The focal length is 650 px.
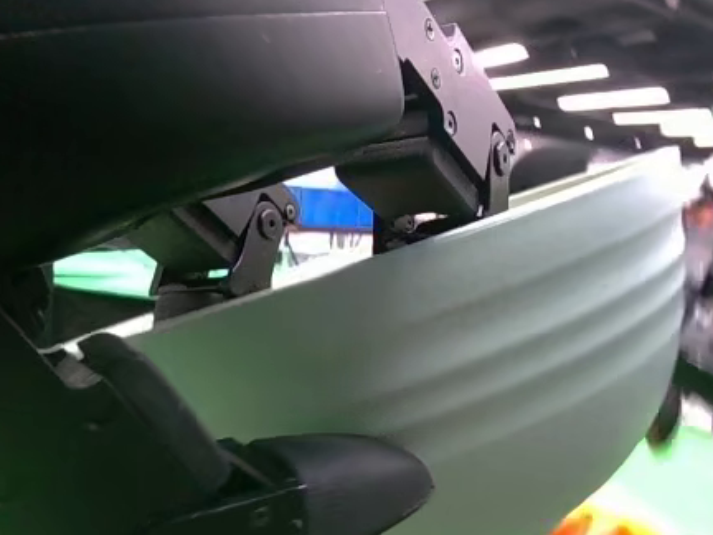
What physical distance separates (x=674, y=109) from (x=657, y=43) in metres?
0.522

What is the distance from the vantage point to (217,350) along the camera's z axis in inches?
4.00

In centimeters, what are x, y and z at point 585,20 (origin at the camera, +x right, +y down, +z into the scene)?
(175.7, -189.5, 492.9)

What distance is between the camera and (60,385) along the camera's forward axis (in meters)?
0.066

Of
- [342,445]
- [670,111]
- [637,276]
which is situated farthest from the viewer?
[670,111]

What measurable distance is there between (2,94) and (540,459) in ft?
0.331

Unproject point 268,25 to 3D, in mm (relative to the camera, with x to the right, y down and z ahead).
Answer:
(-8, -23, 63)

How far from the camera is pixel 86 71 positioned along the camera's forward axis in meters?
0.053

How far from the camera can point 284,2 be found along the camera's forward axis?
6.5cm

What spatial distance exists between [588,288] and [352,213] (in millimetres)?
1124

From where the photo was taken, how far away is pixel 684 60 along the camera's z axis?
490.8 centimetres

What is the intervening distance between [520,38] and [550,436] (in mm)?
5729

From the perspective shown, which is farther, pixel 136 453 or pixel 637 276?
pixel 637 276

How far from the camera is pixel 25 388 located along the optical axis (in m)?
0.064

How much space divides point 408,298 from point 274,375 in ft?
0.078

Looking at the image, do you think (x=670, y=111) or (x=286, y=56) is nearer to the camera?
(x=286, y=56)

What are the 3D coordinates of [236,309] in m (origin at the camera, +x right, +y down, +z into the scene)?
(-0.018, 0.006, 0.099)

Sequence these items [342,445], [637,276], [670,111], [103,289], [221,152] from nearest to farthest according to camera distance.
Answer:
[221,152]
[342,445]
[637,276]
[103,289]
[670,111]

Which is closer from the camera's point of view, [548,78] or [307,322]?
[307,322]

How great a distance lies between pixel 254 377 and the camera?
0.101 metres

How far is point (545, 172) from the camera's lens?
6.913 ft

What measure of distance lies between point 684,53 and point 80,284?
5187mm

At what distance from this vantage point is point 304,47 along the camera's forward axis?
66 millimetres
